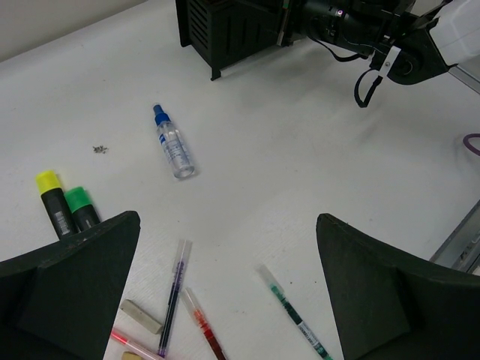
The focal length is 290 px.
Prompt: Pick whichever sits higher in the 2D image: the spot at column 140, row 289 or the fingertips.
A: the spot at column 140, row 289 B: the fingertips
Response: B

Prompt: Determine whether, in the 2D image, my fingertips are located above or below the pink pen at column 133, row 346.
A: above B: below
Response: A

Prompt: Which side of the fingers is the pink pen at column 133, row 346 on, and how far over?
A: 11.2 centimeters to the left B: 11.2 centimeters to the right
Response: A

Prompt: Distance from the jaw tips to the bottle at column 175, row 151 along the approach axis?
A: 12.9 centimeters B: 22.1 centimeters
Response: B

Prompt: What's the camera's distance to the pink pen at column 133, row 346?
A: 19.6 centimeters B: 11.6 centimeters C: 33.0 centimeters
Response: C

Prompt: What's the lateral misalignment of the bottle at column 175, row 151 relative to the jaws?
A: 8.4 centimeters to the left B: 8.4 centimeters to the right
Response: A

